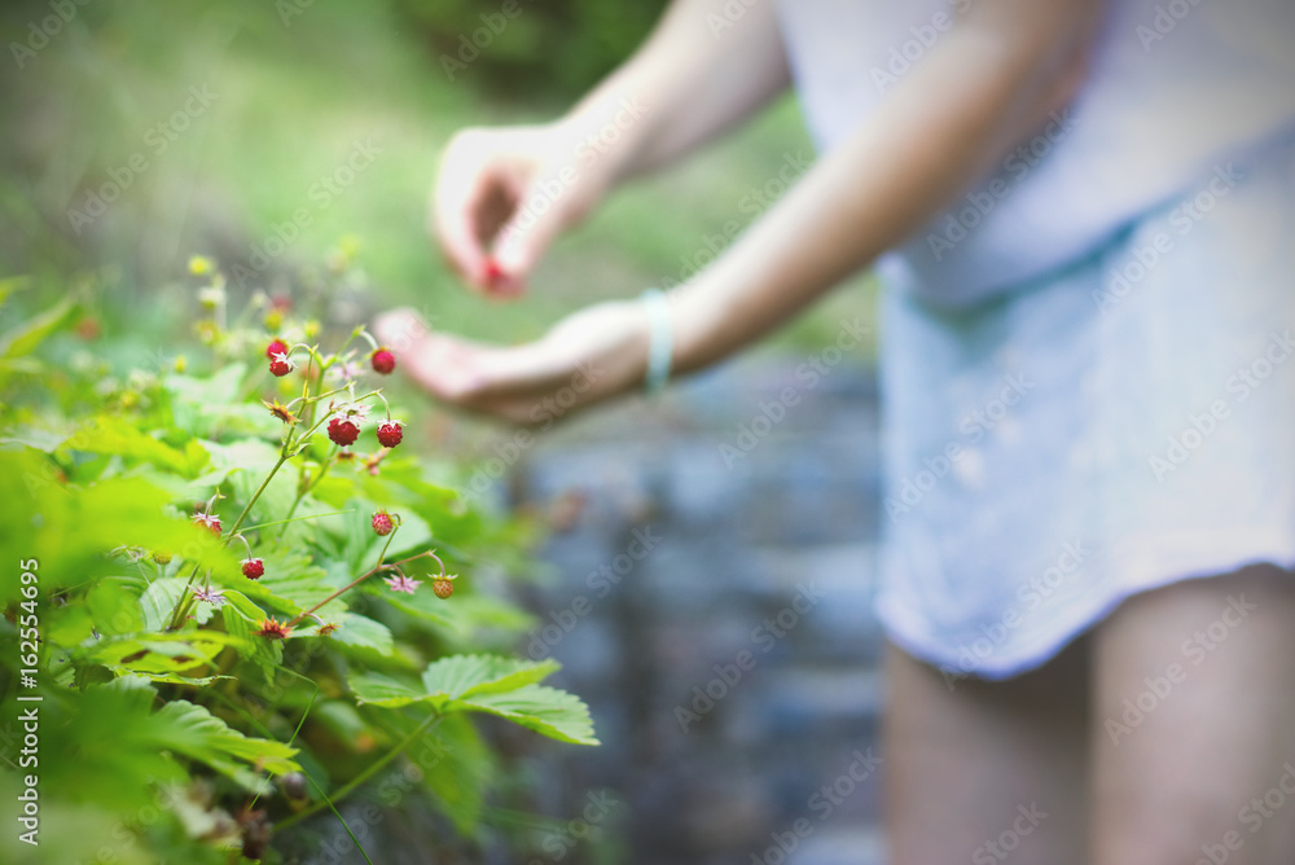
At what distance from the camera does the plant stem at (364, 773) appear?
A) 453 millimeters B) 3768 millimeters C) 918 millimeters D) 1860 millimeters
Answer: A
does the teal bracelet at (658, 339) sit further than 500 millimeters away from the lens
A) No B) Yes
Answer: B
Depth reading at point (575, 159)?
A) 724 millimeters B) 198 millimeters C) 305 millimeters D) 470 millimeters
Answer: A
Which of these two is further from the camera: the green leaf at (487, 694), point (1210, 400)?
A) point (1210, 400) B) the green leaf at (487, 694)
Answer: A
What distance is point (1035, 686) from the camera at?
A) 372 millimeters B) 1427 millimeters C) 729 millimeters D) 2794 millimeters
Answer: C
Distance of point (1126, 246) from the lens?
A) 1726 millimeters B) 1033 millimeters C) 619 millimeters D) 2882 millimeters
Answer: C
